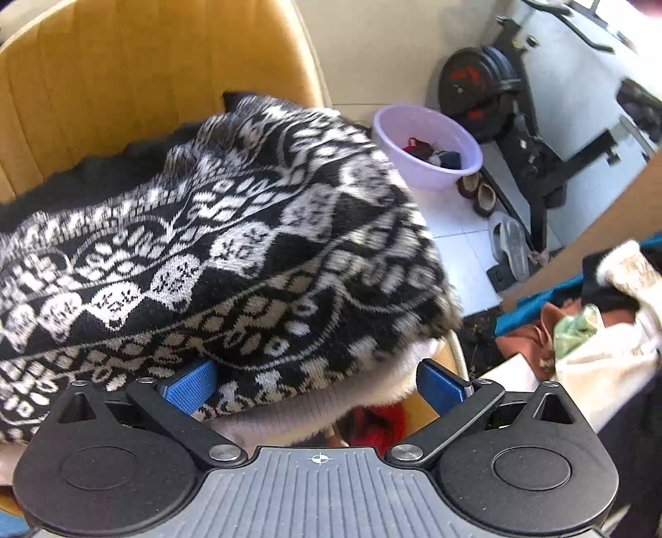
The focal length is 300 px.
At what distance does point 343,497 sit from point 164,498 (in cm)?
3.1

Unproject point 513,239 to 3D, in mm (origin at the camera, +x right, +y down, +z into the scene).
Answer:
(823, -200, 1100)

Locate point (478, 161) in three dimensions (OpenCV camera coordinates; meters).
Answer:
(0.686, -0.532, 1.110)

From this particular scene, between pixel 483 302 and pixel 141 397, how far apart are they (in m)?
1.191

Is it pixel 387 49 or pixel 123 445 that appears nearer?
pixel 123 445

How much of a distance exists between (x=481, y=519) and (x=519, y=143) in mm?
1394

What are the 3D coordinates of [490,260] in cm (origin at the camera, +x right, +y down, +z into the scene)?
(71.7, -10.9, 113.6)

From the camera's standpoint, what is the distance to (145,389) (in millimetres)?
79

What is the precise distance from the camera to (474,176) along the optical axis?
4.030 ft

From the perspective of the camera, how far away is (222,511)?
40 millimetres

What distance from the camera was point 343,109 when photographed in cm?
135.8

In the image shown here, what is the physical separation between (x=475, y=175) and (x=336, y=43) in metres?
0.858

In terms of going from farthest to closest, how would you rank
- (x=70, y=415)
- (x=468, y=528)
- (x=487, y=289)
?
1. (x=487, y=289)
2. (x=70, y=415)
3. (x=468, y=528)

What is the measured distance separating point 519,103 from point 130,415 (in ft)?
4.756

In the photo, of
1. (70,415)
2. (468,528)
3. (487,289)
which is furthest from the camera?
(487,289)

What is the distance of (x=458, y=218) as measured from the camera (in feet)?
3.943

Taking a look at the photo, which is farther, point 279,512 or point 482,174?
point 482,174

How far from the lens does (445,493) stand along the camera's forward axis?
1.71 inches

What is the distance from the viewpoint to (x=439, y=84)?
125.7 centimetres

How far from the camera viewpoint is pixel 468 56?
3.223 ft

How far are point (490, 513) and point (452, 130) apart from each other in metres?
1.525

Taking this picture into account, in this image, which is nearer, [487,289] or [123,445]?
[123,445]

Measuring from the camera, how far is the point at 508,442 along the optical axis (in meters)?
0.053
